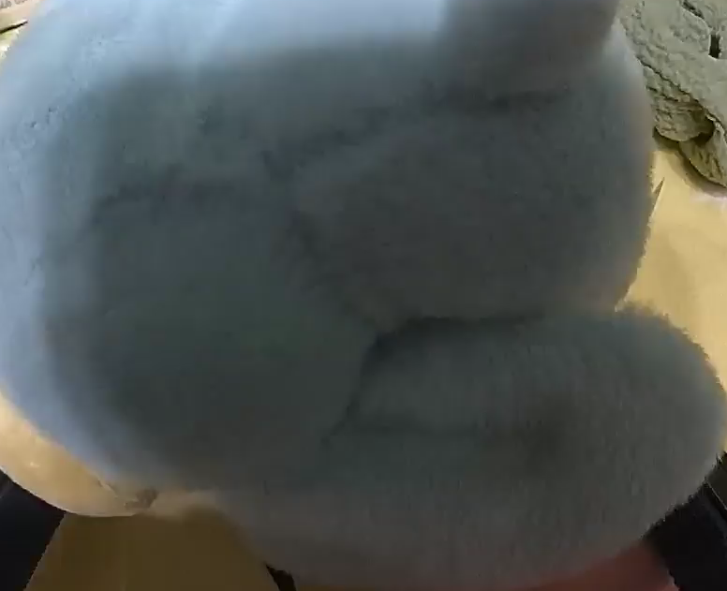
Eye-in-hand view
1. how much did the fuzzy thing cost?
i can't tell the price of the fuzzy thing from a photo.
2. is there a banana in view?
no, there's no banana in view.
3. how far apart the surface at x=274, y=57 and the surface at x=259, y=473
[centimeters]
4.4 cm
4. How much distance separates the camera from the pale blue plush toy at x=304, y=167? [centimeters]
5.2 cm
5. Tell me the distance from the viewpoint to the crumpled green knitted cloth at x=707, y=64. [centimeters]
11.7 cm
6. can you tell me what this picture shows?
a close-up of a big, fuzzy, pale blue-grey plush thing over a yellowish surface, with a bit of crumpled greenish fabric in the top right and dark shapes in the lower corners.
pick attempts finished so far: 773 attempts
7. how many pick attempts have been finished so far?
773 attempts have been finished so far.
